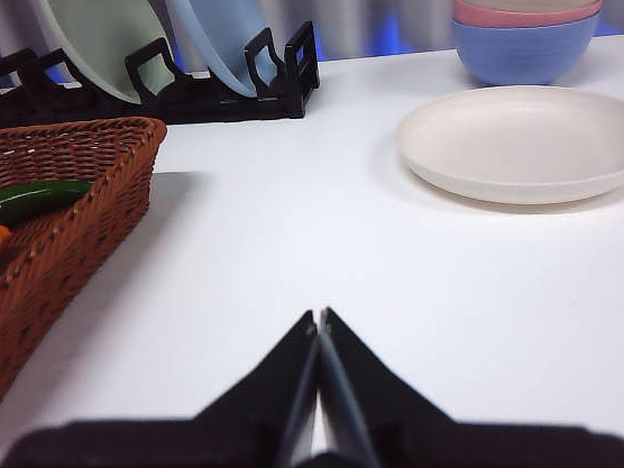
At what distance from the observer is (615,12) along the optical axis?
0.68 meters

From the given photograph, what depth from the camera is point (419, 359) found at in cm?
26.1

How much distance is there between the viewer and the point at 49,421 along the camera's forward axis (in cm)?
26.0

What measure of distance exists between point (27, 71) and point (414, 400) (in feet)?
2.33

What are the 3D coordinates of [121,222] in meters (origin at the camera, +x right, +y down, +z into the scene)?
(-0.140, -0.008, 0.377)

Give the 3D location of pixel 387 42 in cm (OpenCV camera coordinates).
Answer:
(11.2, -28.5, 74.6)

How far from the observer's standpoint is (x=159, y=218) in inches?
16.57

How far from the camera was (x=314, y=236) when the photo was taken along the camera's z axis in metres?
0.37

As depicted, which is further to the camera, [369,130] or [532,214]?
[369,130]

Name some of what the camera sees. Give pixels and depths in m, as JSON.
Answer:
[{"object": "cucumber", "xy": [21, 201], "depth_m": 0.393}, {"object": "cream plate", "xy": [529, 144], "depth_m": 0.434}]

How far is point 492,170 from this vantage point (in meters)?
0.41

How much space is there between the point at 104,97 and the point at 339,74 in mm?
304

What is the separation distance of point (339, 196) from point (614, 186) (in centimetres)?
19.5

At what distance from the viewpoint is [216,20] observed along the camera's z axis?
0.59m

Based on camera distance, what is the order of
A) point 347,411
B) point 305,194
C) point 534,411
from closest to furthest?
point 347,411, point 534,411, point 305,194

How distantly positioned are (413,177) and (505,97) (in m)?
0.15

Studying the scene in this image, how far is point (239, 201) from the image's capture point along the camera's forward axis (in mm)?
428

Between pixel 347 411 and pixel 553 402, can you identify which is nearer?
pixel 347 411
